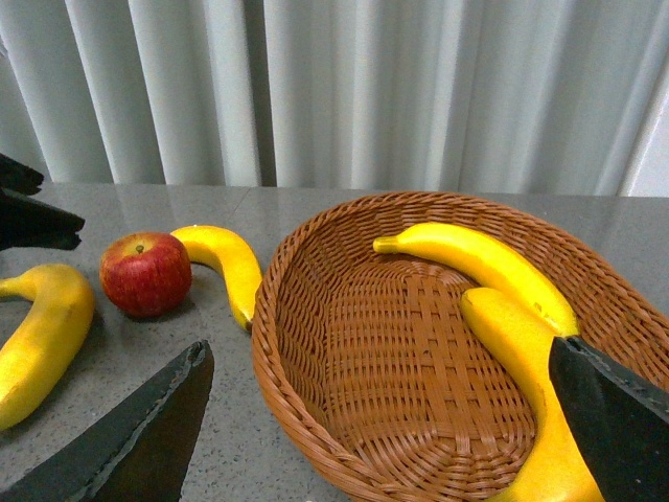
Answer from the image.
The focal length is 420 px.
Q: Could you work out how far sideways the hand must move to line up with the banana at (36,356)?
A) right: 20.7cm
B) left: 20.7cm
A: B
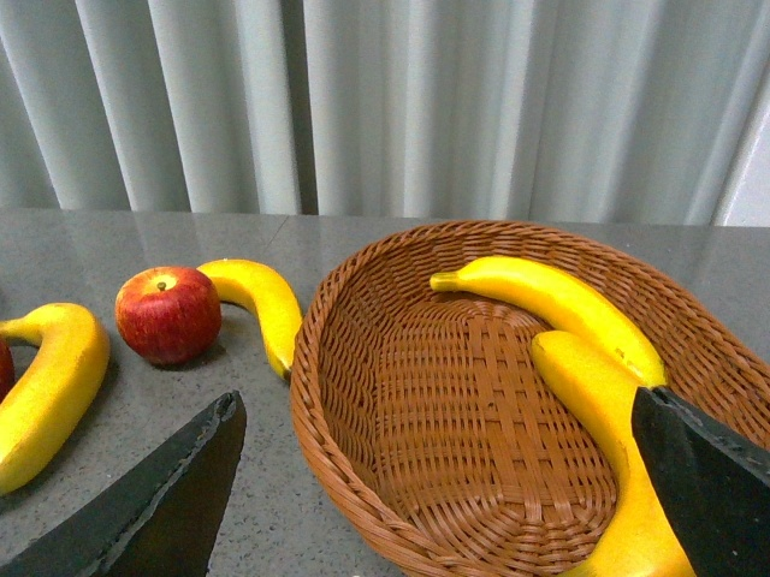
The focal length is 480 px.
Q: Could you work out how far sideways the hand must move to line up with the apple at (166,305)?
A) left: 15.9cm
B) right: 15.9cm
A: A
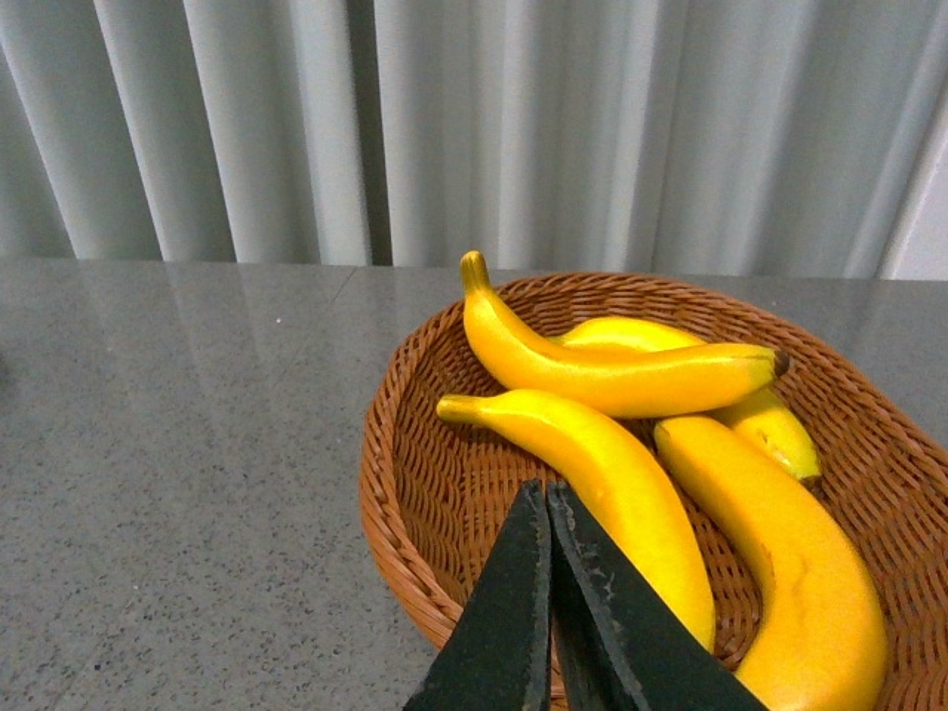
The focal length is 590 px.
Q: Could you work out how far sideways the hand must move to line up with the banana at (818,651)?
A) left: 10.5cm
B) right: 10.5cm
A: B
